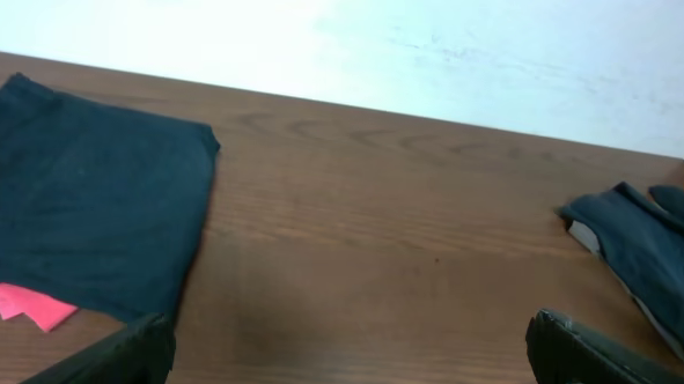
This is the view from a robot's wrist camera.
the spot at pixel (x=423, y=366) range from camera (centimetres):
39.8
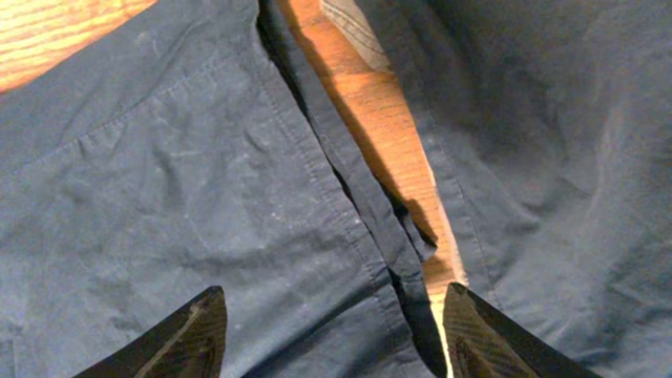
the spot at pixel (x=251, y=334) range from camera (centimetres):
23.4
